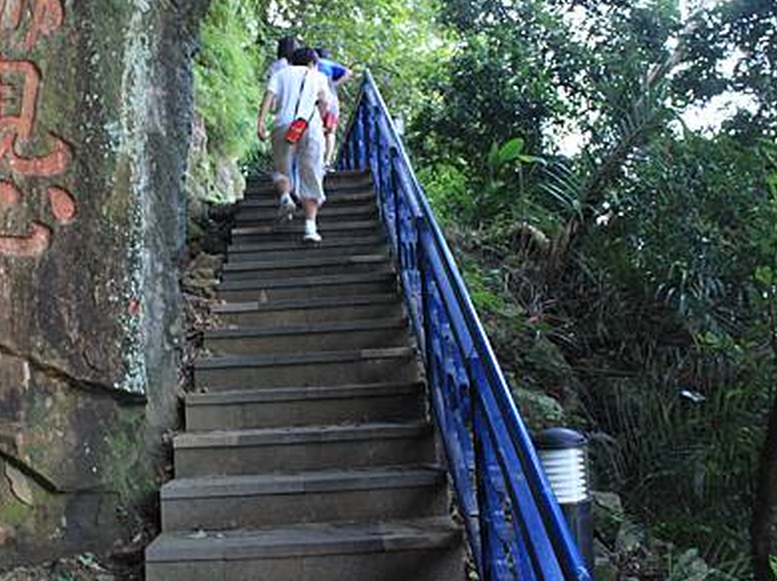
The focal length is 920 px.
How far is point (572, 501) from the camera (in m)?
2.58
